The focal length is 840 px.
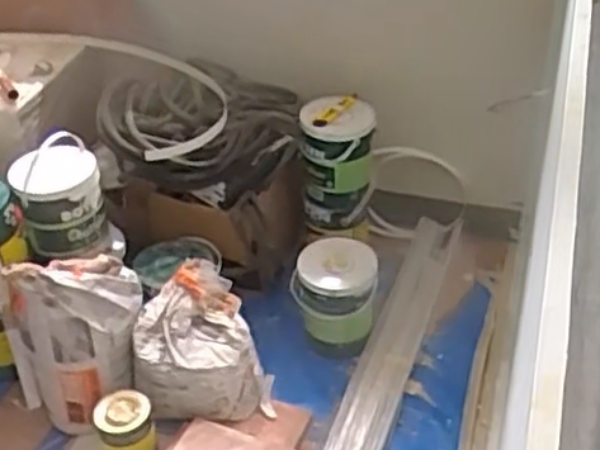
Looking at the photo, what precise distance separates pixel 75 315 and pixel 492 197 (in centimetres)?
96.9

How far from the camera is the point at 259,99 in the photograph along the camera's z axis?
1916 mm

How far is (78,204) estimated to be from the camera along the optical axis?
179.8cm

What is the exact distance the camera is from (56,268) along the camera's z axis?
1.647 meters

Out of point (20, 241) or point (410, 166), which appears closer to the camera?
point (20, 241)

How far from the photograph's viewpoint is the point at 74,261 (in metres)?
1.729

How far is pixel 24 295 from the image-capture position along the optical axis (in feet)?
5.291

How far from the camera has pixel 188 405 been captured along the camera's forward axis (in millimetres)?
1768

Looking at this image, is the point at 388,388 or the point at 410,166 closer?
the point at 388,388

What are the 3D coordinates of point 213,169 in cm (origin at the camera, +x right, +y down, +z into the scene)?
(-20.0, -13.0, 197.4)

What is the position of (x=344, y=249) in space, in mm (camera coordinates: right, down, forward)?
(94, 51, 1784)

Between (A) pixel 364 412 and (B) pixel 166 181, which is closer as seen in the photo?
(A) pixel 364 412

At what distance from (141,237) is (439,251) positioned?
2.429ft

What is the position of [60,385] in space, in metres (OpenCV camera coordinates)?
(-0.483, 0.324, 1.757)

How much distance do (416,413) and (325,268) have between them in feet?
1.193

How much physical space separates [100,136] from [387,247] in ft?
2.486

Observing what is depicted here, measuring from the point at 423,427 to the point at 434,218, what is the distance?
0.573 metres

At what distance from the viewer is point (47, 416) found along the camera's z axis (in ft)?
6.023

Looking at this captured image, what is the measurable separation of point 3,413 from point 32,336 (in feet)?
0.904

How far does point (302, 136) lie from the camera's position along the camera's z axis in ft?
6.343

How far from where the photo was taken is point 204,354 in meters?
1.757
